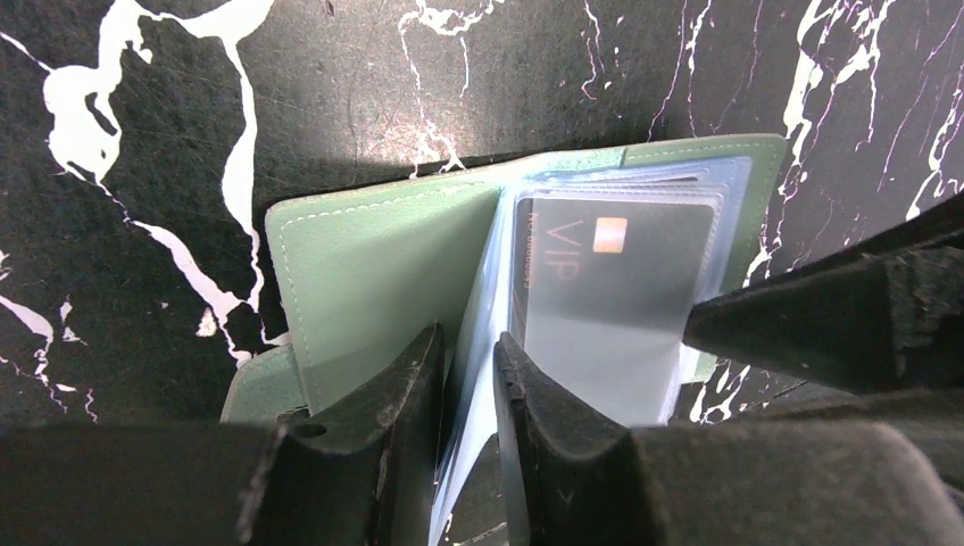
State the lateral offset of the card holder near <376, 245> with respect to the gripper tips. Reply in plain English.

The left/right displacement of the card holder near <376, 245> relative to the tool tip is 0.9 inches to the left.

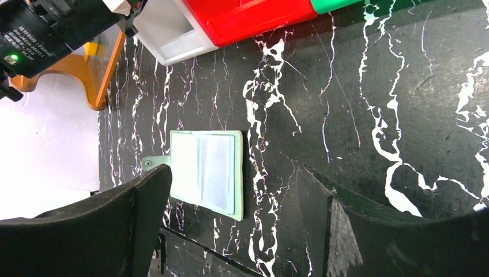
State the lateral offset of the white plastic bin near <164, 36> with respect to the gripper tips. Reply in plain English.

The left/right displacement of the white plastic bin near <164, 36> relative to the tool tip is 3.9 inches to the left.

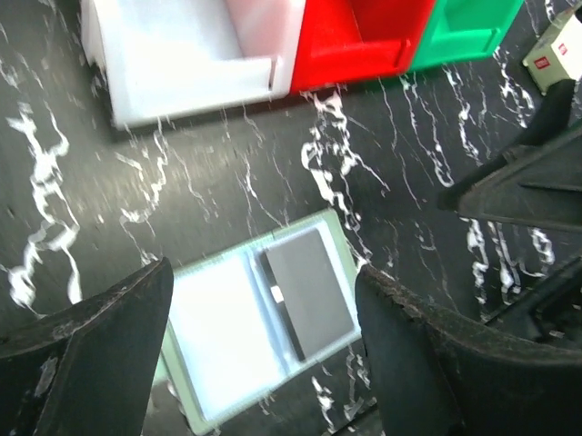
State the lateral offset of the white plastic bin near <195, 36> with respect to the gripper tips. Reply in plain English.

The left/right displacement of the white plastic bin near <195, 36> relative to the tool tip is 1.9 inches to the left.

